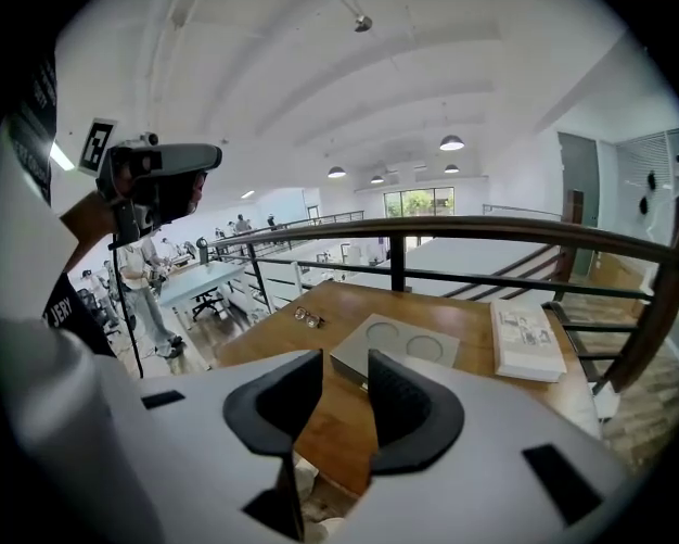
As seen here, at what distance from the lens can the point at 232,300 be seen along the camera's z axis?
2.380m

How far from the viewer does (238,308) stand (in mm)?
2286

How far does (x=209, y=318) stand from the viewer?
2.130 meters

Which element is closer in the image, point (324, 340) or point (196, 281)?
point (324, 340)

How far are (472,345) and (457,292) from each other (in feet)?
6.197

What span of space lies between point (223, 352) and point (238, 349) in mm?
55

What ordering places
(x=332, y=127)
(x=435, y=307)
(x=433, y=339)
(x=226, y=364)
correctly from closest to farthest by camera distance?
(x=433, y=339)
(x=226, y=364)
(x=435, y=307)
(x=332, y=127)

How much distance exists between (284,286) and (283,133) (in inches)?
196.28

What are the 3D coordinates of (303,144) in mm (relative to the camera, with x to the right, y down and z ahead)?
(-1193, -4104, 4444)

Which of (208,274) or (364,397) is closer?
(364,397)

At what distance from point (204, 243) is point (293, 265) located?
2282 mm

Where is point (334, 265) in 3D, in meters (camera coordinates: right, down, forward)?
(-0.028, -0.038, 0.943)

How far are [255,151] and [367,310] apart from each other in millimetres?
5765

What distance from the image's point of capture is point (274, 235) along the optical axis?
44.67 inches

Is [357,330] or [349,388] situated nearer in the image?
[349,388]

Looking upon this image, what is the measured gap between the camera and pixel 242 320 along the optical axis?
6.625 feet

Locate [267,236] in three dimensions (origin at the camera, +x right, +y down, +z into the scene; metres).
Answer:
(-0.563, -0.278, 1.201)

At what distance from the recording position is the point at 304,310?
0.629 m

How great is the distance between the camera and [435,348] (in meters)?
0.309

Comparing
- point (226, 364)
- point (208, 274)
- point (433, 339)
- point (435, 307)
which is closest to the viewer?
point (433, 339)

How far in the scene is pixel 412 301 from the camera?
576mm

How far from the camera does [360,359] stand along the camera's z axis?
12.93 inches

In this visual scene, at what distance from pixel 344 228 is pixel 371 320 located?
1.594ft
